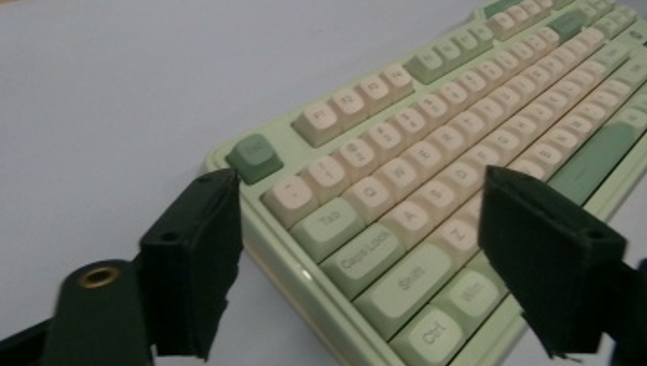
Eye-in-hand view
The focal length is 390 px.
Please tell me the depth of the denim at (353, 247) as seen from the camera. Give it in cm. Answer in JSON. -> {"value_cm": null}
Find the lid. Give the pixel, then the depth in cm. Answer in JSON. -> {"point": null, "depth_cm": null}
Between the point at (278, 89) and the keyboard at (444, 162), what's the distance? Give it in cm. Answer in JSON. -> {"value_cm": 12.4}
